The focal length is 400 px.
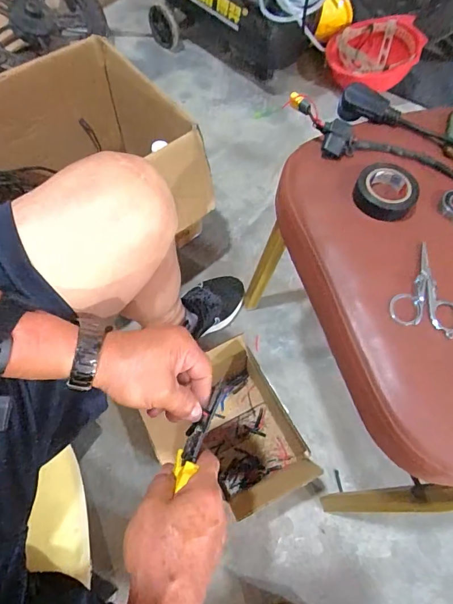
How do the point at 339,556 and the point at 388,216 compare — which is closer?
the point at 388,216

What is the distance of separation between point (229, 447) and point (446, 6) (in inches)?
50.41

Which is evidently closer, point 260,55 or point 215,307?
point 215,307

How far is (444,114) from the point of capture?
1.578 feet

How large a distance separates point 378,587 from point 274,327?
472 mm

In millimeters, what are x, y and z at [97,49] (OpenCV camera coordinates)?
(-239, -470, 743)

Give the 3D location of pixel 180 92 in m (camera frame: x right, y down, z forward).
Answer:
(-0.130, -0.588, 1.124)

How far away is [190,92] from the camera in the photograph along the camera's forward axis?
1.120 meters

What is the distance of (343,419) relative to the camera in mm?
753

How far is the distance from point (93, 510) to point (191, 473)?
1.513 ft

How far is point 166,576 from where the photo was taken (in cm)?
27.3

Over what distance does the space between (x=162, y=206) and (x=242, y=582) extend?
1.977 ft

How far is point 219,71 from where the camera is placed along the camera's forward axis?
116.1 cm

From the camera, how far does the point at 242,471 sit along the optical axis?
70.4 cm

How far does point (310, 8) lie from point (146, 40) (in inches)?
20.82

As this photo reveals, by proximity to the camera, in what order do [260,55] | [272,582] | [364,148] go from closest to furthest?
[364,148] → [272,582] → [260,55]

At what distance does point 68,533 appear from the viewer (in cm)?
44.0

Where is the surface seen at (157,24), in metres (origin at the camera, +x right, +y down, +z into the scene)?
(-0.212, -0.853, 1.227)

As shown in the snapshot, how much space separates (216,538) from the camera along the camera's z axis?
31.4cm

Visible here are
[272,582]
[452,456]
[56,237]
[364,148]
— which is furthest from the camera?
[272,582]

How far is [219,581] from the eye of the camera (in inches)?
25.04

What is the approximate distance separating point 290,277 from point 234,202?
245 millimetres

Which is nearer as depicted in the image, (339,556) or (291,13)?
(339,556)
